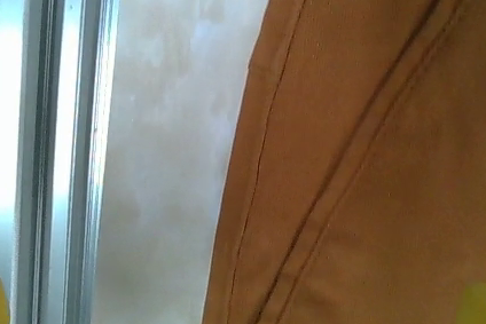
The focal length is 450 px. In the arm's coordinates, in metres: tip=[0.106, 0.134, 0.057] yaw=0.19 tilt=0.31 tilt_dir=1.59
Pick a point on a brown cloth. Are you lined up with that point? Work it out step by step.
Brown cloth: pixel (417, 155)
Spot straight below the gripper: (224, 228)
Gap right in the image ≈ 0.060 m
Gap up in the image ≈ 0.022 m
Image right, in the arm's axes = (cos(yaw), sin(yaw)) = (cos(0.19), sin(0.19)) = (0.982, 0.189)
Image up, in the arm's axes = (-sin(yaw), cos(yaw)) = (-0.189, 0.982)
Move = gap right × image right + gap up × image up = 0.060 × (0.982, 0.189) + 0.022 × (-0.189, 0.982) = (0.055, 0.033) m
New position = tip + move = (0.106, 0.134) + (0.055, 0.033) = (0.161, 0.167) m
Length of the move = √(0.055² + 0.033²) = 0.064 m
Lined up (within 0.02 m)? 0.064 ≥ 0.02, so no
